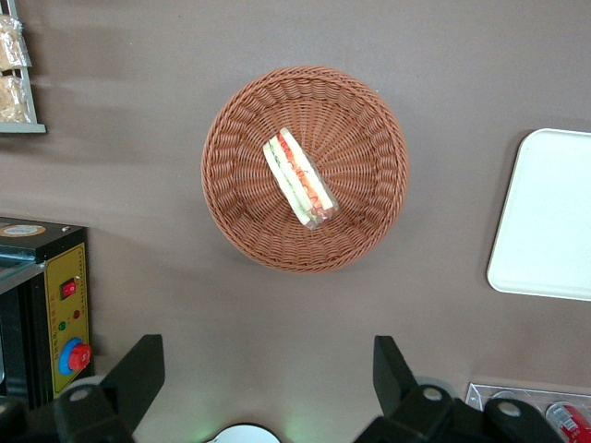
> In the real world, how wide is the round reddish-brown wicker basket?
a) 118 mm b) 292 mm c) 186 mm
b
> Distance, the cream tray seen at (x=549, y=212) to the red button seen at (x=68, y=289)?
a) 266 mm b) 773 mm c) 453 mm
b
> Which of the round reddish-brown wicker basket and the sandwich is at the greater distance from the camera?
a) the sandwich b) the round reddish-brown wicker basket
b
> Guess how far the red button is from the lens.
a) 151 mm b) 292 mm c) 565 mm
c
